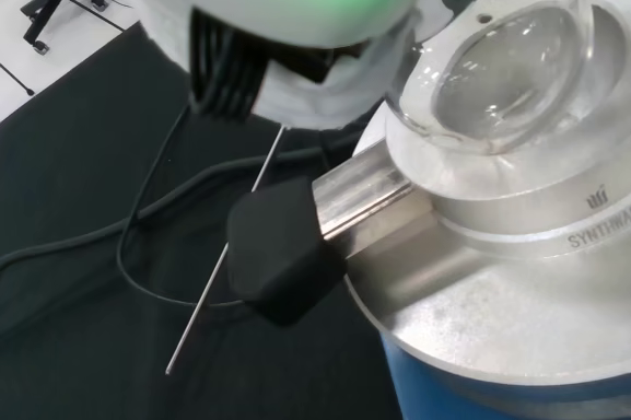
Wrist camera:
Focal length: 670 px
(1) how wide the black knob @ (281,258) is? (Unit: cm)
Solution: 3.1
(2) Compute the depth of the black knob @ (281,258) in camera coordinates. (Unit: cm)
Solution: 18.8
